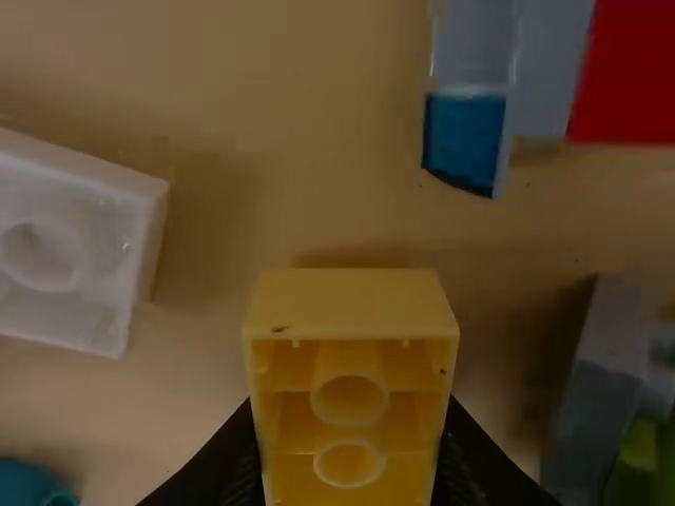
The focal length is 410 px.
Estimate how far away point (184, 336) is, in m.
0.089
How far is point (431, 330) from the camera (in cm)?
6.0
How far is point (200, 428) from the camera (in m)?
0.102
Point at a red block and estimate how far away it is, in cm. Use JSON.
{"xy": [633, 73], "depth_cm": 5.2}
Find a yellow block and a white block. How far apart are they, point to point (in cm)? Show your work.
Yellow block: at (348, 305), depth: about 6.6 cm
White block: at (74, 248), depth: about 6.8 cm
Difference in the image plane: about 4.6 cm
Depth difference = 6.8 - 6.6 = 0.2 cm
Distance = sqrt(difference in the image plane^2 + depth difference^2) = sqrt(4.6^2 + 0.2^2) = 4.6 cm
